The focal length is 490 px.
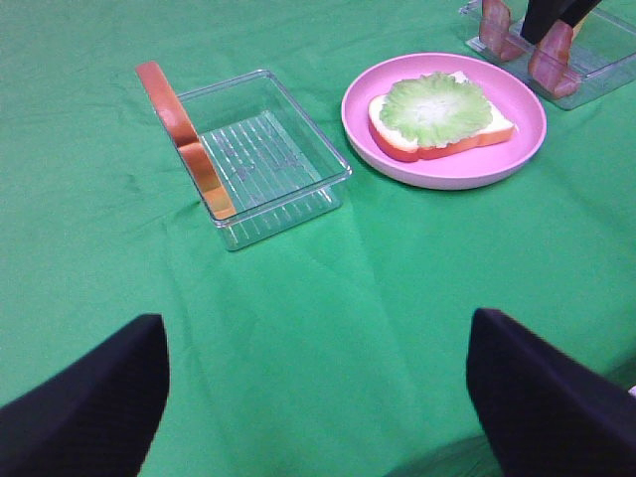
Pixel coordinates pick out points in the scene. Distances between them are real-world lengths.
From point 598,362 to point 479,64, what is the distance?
13.78 inches

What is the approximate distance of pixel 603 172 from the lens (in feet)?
1.624

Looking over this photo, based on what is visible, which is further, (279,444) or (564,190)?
(564,190)

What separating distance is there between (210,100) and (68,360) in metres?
0.294

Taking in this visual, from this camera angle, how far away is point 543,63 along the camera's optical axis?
0.559 metres

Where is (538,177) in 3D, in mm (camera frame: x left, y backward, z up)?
(-222, -493, 39)

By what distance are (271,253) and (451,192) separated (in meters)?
0.187

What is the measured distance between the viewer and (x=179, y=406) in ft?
1.160

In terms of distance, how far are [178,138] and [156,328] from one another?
293 millimetres

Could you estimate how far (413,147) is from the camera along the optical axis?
0.491 metres

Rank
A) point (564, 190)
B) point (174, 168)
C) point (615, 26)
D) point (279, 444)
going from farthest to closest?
1. point (615, 26)
2. point (174, 168)
3. point (564, 190)
4. point (279, 444)

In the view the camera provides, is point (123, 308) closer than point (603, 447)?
No

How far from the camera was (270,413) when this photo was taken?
349 millimetres

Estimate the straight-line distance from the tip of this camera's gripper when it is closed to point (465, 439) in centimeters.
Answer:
26.6

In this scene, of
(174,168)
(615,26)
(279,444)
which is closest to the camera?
(279,444)

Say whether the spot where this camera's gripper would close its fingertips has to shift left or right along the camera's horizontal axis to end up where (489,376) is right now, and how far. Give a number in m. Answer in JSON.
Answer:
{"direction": "right", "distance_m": 0.038}

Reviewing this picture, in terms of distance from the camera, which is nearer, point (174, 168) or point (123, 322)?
point (123, 322)

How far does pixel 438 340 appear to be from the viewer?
15.02 inches

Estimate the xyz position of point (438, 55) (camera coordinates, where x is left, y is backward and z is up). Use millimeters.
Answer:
(-145, -581, 190)

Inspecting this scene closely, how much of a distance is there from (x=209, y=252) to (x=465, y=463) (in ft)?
0.858

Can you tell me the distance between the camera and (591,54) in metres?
0.635

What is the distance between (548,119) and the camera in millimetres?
551

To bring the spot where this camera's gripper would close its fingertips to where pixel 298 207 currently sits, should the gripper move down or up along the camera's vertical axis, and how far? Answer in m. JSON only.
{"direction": "up", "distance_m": 0.040}

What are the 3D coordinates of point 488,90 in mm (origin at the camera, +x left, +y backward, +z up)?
(-198, -566, 144)

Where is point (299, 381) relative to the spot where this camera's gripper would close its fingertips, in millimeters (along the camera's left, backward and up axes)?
(12, -242, -90)

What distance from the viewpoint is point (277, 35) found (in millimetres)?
689
